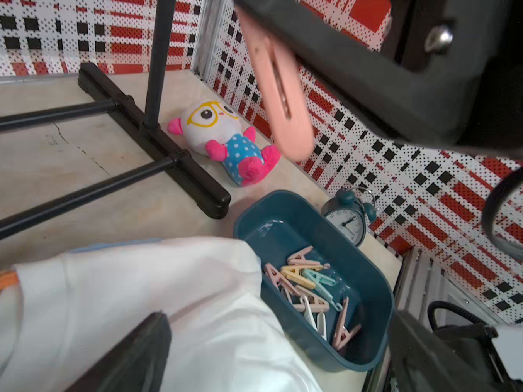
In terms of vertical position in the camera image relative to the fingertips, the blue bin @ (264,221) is further up.
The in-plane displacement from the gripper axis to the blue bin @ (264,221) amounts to 1 inch to the left and 7 inches down.
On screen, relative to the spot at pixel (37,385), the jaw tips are higher.
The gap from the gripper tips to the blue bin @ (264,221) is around 14 inches.
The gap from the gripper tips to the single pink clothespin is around 3 inches.
